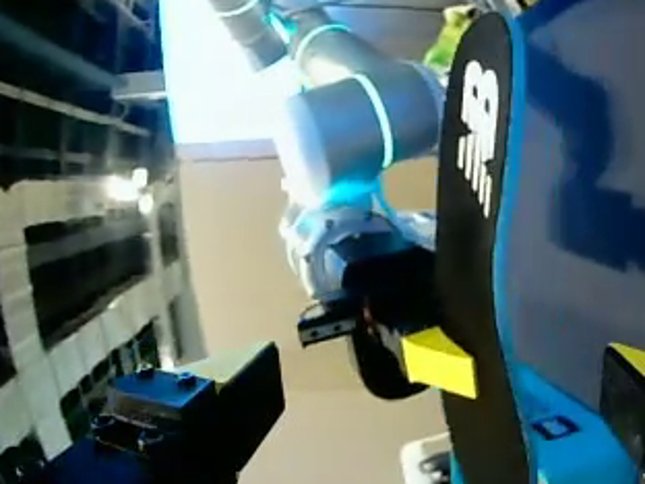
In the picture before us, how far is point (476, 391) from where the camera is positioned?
0.590 ft

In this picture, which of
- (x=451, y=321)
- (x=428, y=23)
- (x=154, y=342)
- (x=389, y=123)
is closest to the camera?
(x=451, y=321)

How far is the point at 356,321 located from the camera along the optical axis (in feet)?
0.883

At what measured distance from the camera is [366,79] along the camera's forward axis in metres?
0.418

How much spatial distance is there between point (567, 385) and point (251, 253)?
2.049m

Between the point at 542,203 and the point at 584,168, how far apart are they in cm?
13.1

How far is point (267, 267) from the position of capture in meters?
2.497

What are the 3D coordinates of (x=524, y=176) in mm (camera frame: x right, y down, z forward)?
(346, -110, 692)

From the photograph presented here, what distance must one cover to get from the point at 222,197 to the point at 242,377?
7.714 ft

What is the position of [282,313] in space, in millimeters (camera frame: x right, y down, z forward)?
(-249, 420, 2578)

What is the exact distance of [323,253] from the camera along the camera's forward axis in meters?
0.360

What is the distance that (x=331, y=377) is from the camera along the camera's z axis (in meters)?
2.693

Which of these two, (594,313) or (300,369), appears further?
(300,369)

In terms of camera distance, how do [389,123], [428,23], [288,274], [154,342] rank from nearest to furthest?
1. [389,123]
2. [428,23]
3. [288,274]
4. [154,342]

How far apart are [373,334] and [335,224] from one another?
0.116 meters

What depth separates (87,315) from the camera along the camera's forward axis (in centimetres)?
593.9

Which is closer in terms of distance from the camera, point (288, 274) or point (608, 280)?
point (608, 280)

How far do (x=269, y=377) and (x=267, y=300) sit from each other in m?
2.485

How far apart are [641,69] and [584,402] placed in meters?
0.468

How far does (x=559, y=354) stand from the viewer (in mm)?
599

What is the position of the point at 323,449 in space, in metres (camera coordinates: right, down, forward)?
(-0.061, 1.231, 2.414)

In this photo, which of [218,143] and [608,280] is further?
[218,143]

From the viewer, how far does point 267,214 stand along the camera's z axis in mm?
2406
